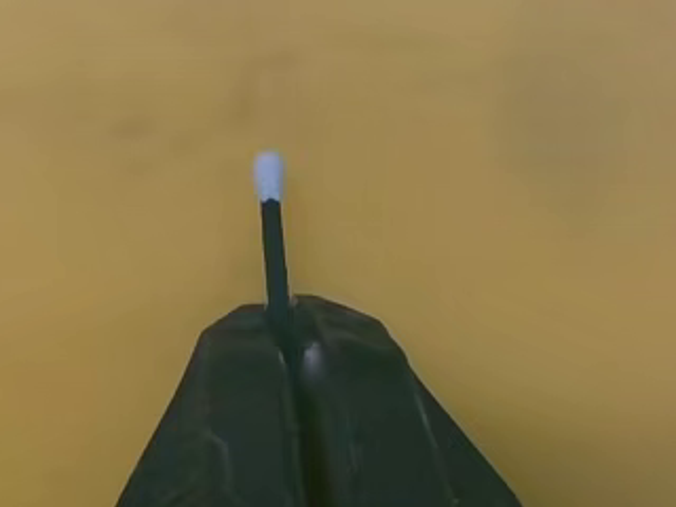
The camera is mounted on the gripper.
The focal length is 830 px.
Out of the point at (499,159) and the point at (362,404), closest to the camera is the point at (362,404).
Between the point at (398,446) and the point at (138,199), the one that lies farther from the camera is the point at (138,199).
Looking through the camera, the match at (271,235) is about 13 cm away.
The camera sees the point at (292,153) at a depth of 14 cm.
Between the point at (273,349) and the point at (267,191), the greater distance from the camera belongs to the point at (267,191).
The real-world distance between the match at (271,235) and the point at (273,349) is approximately 5 cm.
As the crow flies, the point at (267,191) to the point at (292,153) is 1 cm.
Straight-line distance, the point at (362,404) to the point at (138,199): 7 cm.
